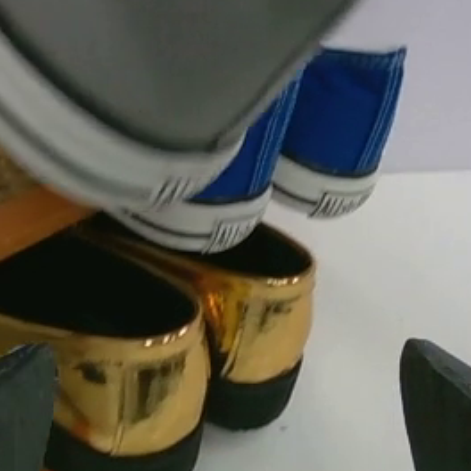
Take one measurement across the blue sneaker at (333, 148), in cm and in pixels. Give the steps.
Actual size ~ 7.3 cm
Opposite edges: (315, 216), (359, 53)
Apparent size = sqrt((359 - 315)**2 + (216 - 53)**2) = 169 px
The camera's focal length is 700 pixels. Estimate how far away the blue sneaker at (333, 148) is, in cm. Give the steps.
Depth = focal length * actual size / apparent size = 700 * 7.3 / 169 = 30.2 cm
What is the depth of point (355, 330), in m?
0.507
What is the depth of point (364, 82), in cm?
28.3
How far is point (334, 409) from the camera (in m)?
0.446
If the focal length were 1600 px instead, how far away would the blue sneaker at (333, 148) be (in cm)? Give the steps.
Depth = focal length * actual size / apparent size = 1600 * 7.3 / 169 = 69.1 cm
